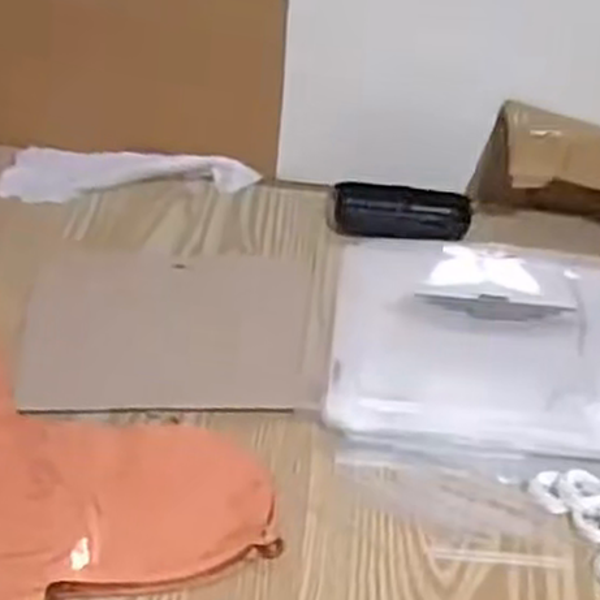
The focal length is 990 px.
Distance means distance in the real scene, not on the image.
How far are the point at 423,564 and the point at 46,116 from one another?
52.6 centimetres

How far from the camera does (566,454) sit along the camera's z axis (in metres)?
0.60

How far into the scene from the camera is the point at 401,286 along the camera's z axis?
0.72m

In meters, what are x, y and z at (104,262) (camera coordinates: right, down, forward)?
(-0.142, -0.027, 0.735)

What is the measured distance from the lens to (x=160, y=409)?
0.62 metres

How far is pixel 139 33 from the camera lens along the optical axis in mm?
818

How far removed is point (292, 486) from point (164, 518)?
0.07m

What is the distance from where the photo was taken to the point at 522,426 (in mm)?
618

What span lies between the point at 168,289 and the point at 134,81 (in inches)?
8.29

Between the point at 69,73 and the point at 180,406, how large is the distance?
35.2 cm

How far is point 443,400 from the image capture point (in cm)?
62.6

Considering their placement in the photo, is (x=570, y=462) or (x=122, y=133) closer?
(x=570, y=462)

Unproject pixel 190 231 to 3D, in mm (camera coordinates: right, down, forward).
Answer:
(-85, -53, 785)

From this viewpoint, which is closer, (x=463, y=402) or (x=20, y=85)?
(x=463, y=402)

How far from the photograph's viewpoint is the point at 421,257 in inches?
30.15

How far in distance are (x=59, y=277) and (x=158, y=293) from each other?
69 millimetres

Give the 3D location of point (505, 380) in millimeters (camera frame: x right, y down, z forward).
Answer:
(134, 53, 641)

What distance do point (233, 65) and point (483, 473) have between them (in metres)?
0.41

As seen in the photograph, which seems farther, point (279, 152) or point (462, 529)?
point (279, 152)

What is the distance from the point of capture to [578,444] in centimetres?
60.9

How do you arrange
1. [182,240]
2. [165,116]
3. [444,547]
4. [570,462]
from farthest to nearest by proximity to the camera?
[165,116] → [182,240] → [570,462] → [444,547]

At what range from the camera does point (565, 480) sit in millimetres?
570

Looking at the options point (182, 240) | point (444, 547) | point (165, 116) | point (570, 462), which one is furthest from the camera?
point (165, 116)
